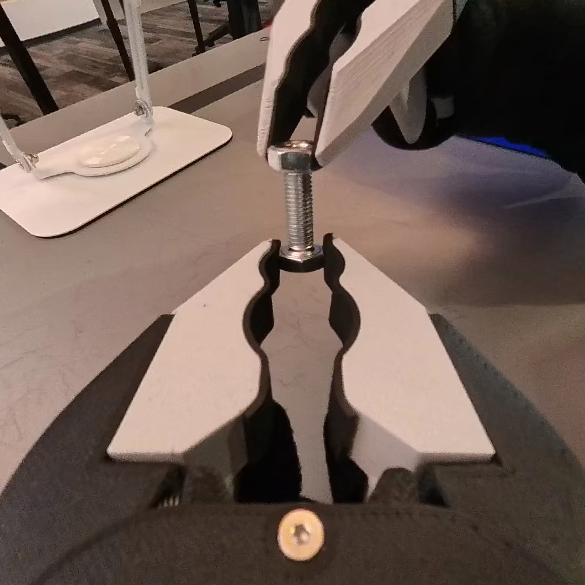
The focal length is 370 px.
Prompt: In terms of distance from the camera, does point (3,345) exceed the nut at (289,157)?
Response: yes

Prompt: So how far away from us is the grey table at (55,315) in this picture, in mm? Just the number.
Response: 256

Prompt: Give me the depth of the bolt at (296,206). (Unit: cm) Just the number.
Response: 12.5

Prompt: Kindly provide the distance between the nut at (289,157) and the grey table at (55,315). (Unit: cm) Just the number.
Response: 22.2

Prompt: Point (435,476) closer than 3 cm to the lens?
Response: no

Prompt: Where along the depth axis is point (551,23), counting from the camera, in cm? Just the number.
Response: 17.5

